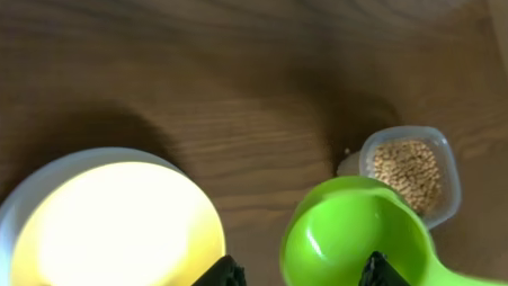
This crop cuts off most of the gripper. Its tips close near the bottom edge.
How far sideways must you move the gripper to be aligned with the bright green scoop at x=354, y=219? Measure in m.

0.017 meters right

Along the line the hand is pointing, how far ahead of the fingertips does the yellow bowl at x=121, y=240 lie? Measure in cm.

13.1 centimeters

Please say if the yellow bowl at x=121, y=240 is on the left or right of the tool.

Left

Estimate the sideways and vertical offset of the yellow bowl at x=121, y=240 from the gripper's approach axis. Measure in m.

0.129 meters left; 0.097 meters down

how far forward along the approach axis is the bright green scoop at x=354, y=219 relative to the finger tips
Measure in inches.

1.1 inches

